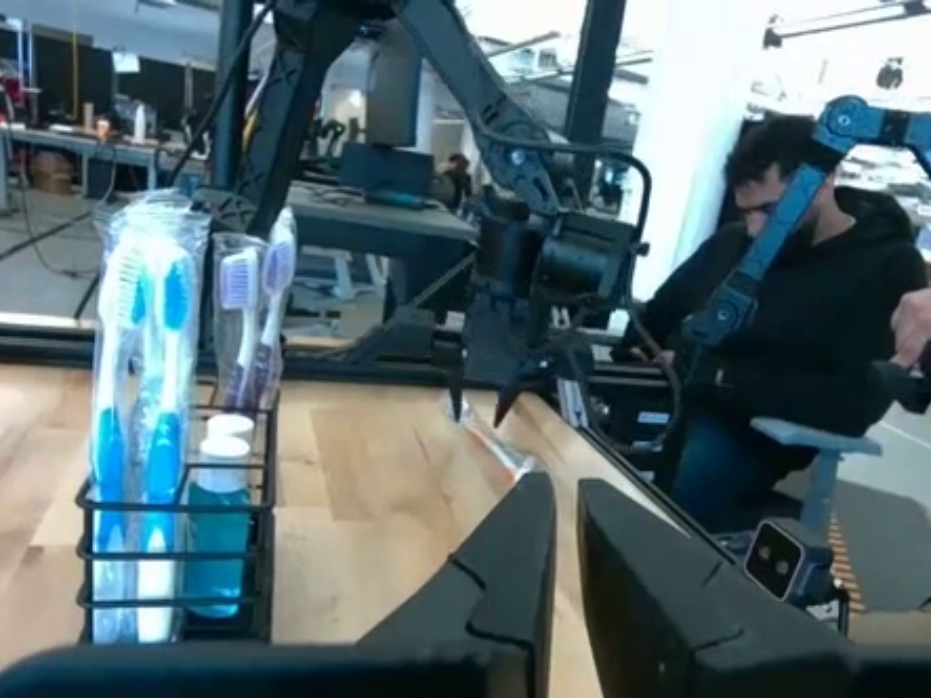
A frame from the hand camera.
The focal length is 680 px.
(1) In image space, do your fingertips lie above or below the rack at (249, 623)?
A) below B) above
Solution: B
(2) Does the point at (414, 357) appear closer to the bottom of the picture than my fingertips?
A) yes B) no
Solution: B
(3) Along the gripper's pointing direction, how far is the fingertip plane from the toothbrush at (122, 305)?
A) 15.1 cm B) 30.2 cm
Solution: A
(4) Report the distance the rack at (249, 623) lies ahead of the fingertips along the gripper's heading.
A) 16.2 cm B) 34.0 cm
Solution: A
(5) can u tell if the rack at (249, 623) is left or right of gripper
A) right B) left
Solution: B
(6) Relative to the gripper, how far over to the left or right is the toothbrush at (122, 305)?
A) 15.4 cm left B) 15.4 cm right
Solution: A
